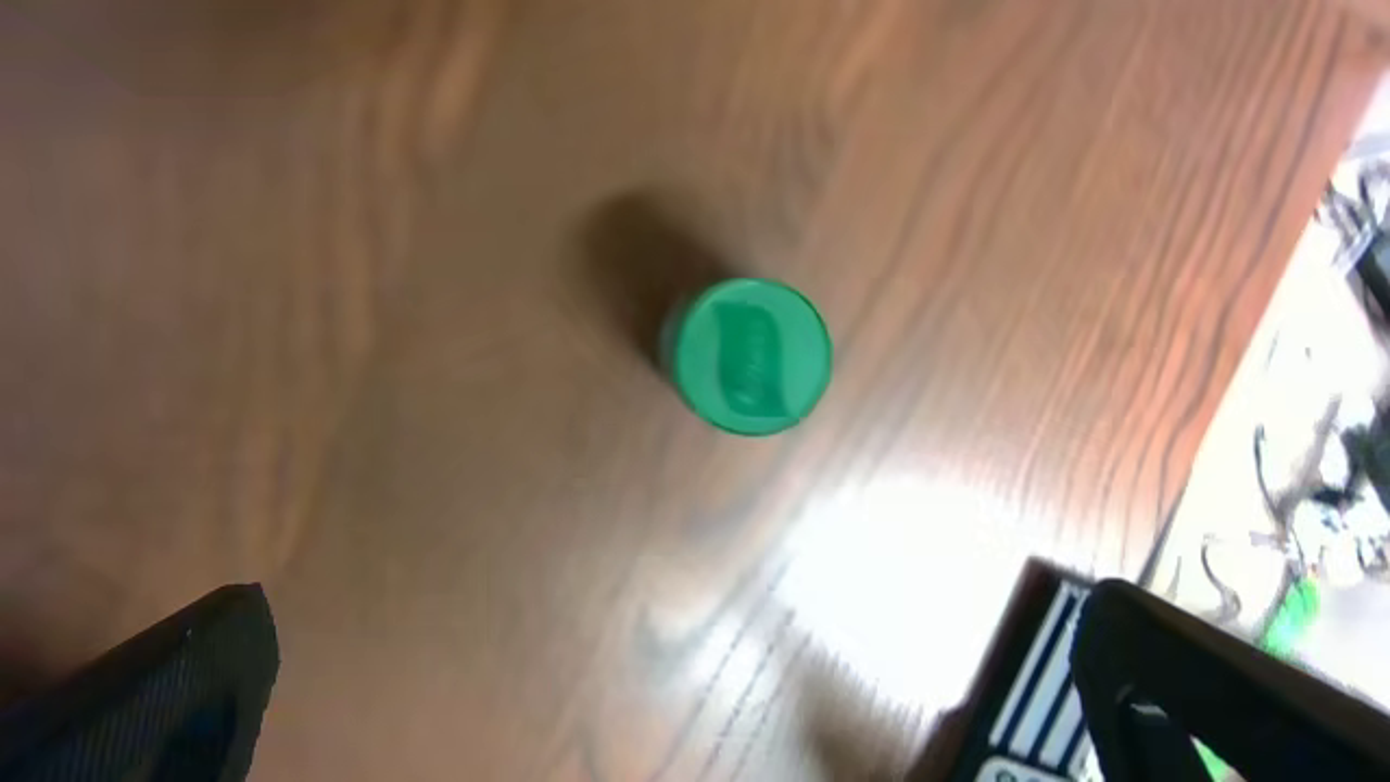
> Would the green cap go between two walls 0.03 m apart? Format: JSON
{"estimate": false}
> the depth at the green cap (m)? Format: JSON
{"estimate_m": 0.287}
